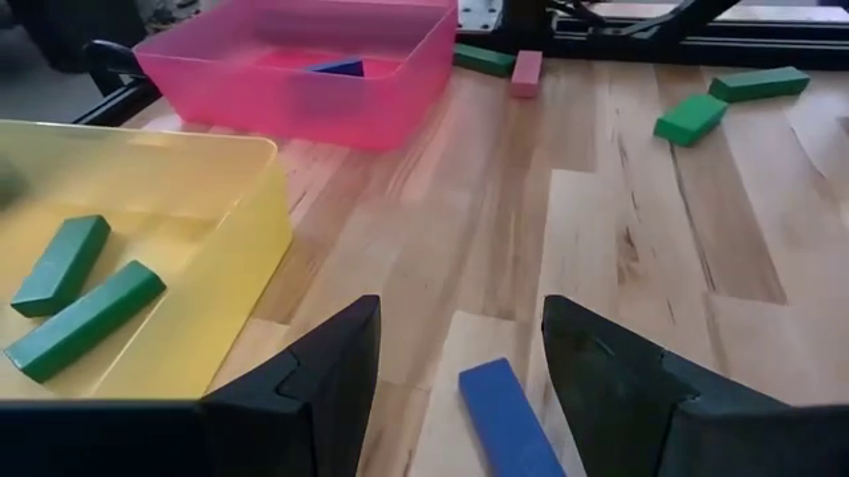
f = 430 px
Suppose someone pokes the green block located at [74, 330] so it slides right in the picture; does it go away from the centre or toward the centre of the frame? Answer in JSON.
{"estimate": "toward the centre"}
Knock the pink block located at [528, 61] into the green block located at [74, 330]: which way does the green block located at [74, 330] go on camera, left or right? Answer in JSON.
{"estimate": "left"}
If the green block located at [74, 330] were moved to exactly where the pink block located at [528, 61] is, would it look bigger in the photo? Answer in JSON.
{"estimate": "no"}
